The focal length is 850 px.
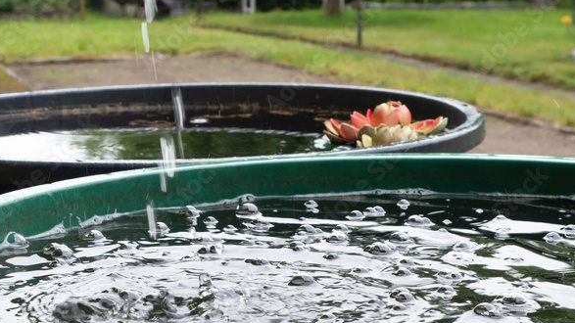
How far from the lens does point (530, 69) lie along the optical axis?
10462 millimetres

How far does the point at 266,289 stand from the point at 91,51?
36.9 ft

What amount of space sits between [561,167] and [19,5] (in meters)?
18.4

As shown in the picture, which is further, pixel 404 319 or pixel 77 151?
pixel 77 151

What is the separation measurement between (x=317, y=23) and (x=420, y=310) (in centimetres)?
1658

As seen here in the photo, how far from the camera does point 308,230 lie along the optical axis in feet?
6.94

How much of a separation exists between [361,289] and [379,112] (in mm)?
1641

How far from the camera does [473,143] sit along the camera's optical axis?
119 inches

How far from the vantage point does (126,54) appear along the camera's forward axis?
40.3 ft

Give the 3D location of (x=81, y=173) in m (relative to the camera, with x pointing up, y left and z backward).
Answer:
(-0.03, 0.58, -2.40)

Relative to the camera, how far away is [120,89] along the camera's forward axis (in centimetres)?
424

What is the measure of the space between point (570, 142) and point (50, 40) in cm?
972

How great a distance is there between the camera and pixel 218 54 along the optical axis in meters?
12.7

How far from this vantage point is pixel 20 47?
13.0 m

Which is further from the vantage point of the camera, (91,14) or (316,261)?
(91,14)

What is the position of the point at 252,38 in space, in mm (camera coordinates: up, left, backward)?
(2110, 608, -14653)

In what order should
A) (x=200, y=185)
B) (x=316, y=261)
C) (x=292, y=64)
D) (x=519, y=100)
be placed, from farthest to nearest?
(x=292, y=64), (x=519, y=100), (x=200, y=185), (x=316, y=261)

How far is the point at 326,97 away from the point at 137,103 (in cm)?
94

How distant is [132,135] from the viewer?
380 centimetres

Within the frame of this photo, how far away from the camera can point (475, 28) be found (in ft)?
53.5

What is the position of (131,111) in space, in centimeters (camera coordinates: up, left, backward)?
(25, 77, -420)

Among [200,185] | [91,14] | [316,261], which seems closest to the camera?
[316,261]

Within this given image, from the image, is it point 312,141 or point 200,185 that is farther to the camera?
point 312,141
